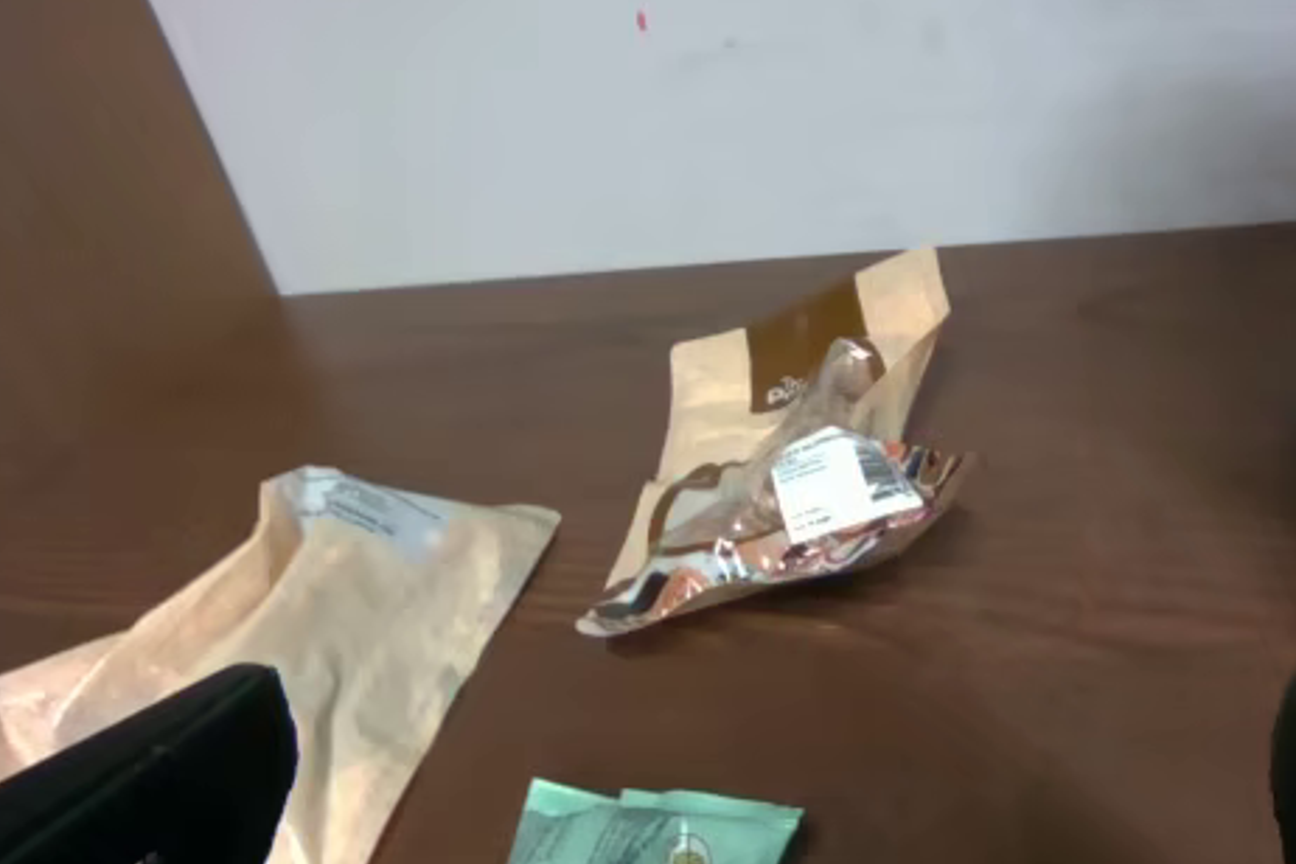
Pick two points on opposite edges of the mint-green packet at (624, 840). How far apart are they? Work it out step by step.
Actual span ~ 7.5 cm
Endpoints: (517, 840), (789, 840)
Span in the image = 789 - 517 = 272 px
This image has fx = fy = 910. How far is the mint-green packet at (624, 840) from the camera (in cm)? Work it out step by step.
Depth = focal length * actual span / span in the image = 910 * 7.5 / 272 = 25.1 cm
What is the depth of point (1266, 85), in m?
0.525
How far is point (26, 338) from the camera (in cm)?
54.4
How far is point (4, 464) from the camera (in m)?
0.531
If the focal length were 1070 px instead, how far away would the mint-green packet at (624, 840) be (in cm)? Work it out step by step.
Depth = focal length * actual span / span in the image = 1070 * 7.5 / 272 = 29.5 cm
